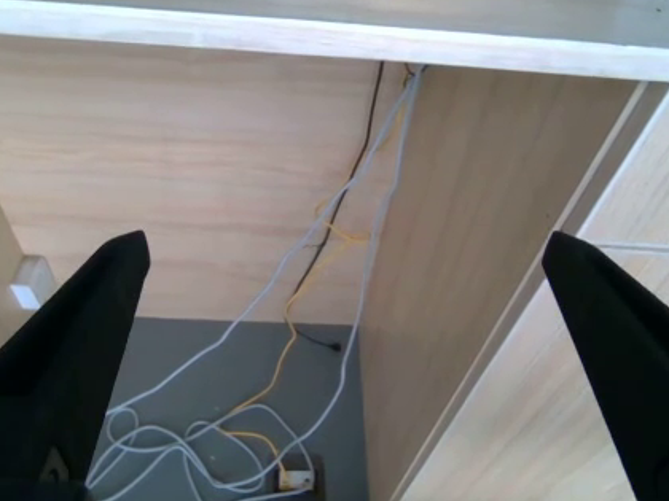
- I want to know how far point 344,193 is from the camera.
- 1039 millimetres
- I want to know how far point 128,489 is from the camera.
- 1082 millimetres
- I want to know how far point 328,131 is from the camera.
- 942 millimetres
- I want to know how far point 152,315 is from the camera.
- 1331 millimetres
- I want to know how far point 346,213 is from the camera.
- 1075 millimetres
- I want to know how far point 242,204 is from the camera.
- 1066 millimetres
